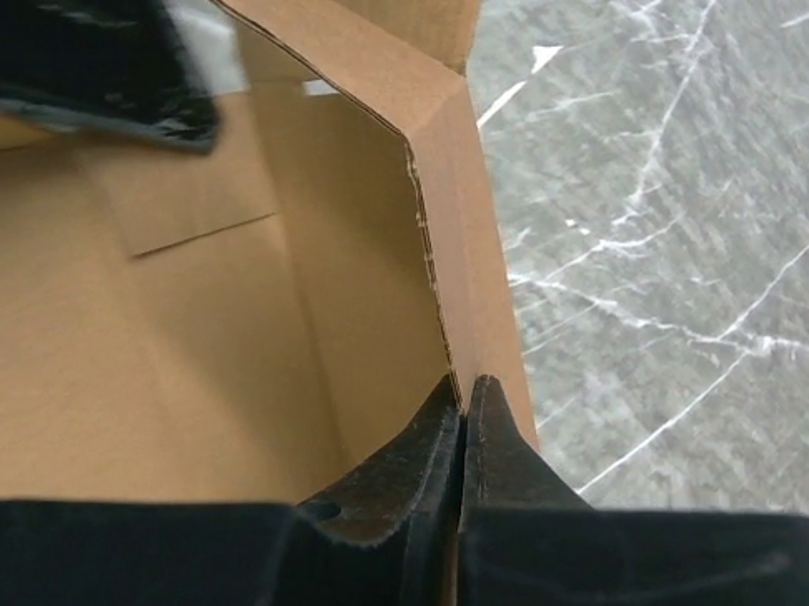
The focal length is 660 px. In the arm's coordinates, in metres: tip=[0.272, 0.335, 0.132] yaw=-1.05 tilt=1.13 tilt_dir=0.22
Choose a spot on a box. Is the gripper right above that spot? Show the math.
Box: pixel (180, 327)
Where the gripper would land: (308, 402)
Offset right in the image ≈ -0.053 m
Offset up in the image ≈ 0.019 m
Image right, in the arm's axes = (cos(yaw), sin(yaw)) = (cos(-1.05), sin(-1.05)) = (0.498, -0.867)
Image up, in the arm's axes = (-sin(yaw), cos(yaw)) = (0.867, 0.498)
Move = offset right * image right + offset up * image up = -0.053 * (0.498, -0.867) + 0.019 * (0.867, 0.498) = (-0.010, 0.055) m
Target = tip + move = (0.272, 0.335) + (-0.010, 0.055) = (0.262, 0.390) m
Length of the move = sqrt((-0.010)^2 + 0.055^2) = 0.056 m
Lined up (within 0.02 m)? 0.056 >= 0.02, so no
